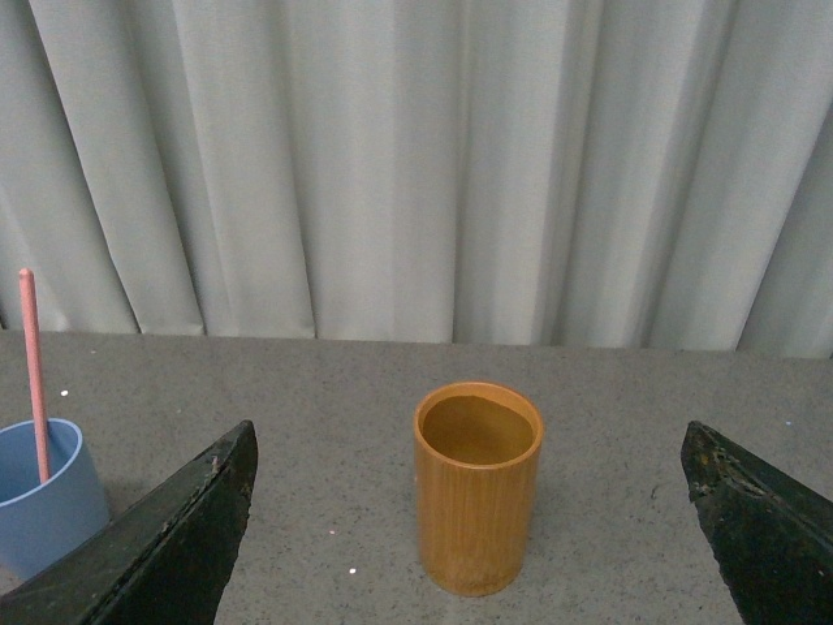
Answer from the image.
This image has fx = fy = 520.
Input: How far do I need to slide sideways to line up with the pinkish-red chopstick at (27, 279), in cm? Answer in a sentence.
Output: Relative to the jaws, the side-to-side position of the pinkish-red chopstick at (27, 279) is 28.3 cm to the left.
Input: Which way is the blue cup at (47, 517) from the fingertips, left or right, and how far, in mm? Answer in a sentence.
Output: The side offset from the fingertips to the blue cup at (47, 517) works out to 249 mm to the left.
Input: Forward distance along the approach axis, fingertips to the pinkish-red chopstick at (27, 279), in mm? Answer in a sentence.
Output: The fingertips would draw level with the pinkish-red chopstick at (27, 279) after a forward move of 249 mm.
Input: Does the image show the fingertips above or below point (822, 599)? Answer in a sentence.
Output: The fingertips appear above point (822, 599) in the image.
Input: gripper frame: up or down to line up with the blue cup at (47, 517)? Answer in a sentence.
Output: In the gripper's own frame, pointing straight at the blue cup at (47, 517) requires the gripper to move down.
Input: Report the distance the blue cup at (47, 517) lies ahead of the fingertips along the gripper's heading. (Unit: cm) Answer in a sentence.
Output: Counting only the direction the gripper points, the blue cup at (47, 517) is ahead of the jaw tips by 14.7 cm.
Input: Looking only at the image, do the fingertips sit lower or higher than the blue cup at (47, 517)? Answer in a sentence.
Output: In the image, the fingertips appear higher than the blue cup at (47, 517).
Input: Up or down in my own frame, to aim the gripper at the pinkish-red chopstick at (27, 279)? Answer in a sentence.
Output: To aim directly at the pinkish-red chopstick at (27, 279), the end effector must shift, in its own frame, down.
